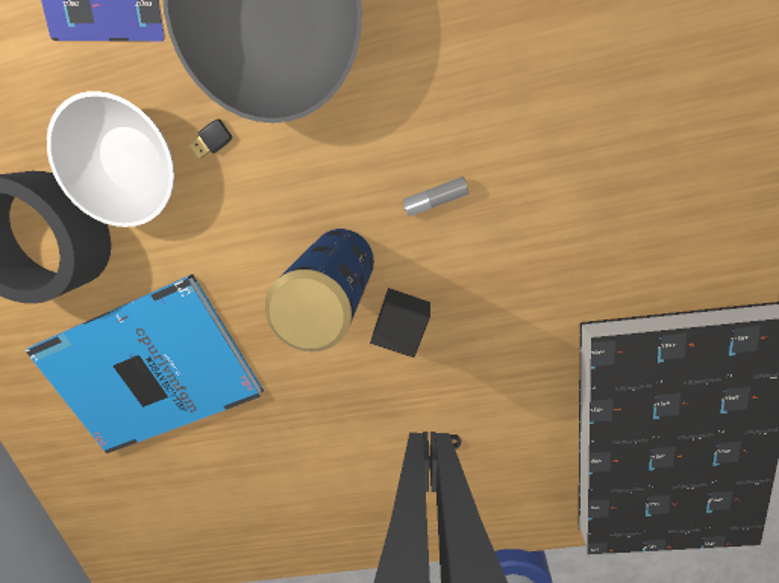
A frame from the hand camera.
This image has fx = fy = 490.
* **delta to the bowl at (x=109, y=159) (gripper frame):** 247 mm left, 76 mm up and 292 mm forward
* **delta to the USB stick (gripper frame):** 160 mm left, 91 mm up and 285 mm forward
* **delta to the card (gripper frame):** 229 mm left, 176 mm up and 289 mm forward
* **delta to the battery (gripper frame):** 12 mm right, 50 mm up and 275 mm forward
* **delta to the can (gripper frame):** 59 mm left, 3 mm up and 160 mm forward
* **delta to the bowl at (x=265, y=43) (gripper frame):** 112 mm left, 154 mm up and 283 mm forward
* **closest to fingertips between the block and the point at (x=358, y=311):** the block
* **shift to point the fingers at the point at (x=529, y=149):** 83 mm right and 84 mm up
